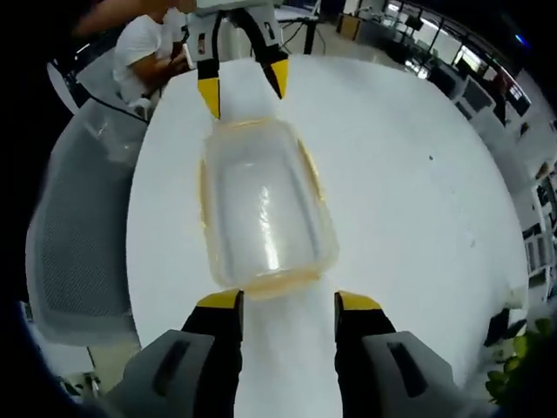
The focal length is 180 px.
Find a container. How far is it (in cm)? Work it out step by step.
Position in the image: (265, 205)
Edges: (201, 220), (323, 198)
Size in pixels = sqrt((323 - 201)^2 + (220 - 198)^2) = 124 px
Actual size ≈ 16.1 cm
Depth = focal length * actual size / size in pixels = 180 * 16.1 / 124 = 23.4 cm
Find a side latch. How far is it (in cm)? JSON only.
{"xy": [309, 165], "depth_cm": 25.9}
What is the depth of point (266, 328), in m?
0.175
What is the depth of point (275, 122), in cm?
29.1
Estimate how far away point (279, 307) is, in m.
0.185
